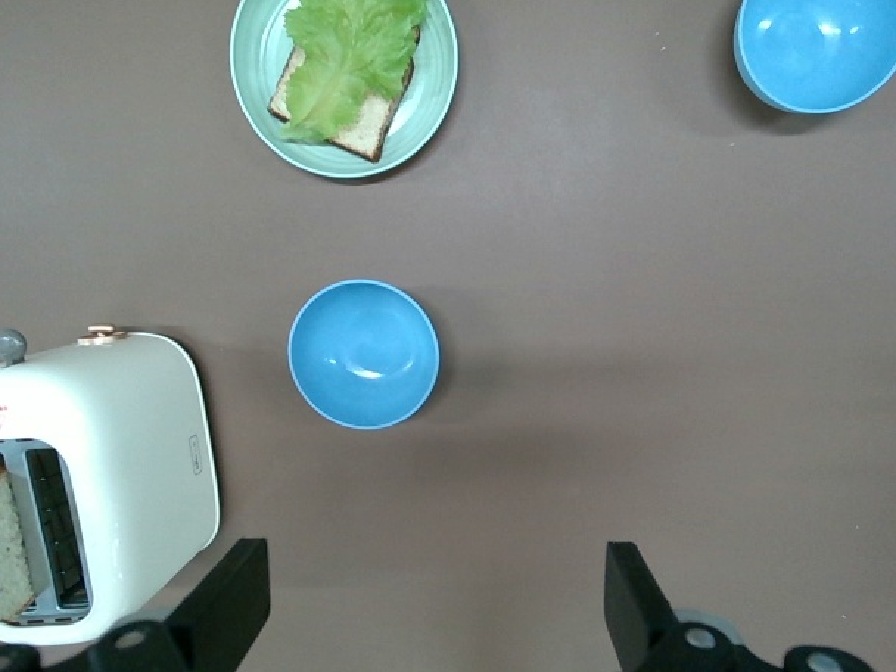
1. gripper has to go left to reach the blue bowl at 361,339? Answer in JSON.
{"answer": true}
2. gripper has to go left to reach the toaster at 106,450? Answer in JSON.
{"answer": true}
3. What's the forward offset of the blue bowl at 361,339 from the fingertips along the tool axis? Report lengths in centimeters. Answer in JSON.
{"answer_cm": 38.2}
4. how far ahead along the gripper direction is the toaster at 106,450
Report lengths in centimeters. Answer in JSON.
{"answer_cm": 25.3}
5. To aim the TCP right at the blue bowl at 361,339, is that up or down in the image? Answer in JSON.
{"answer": "up"}
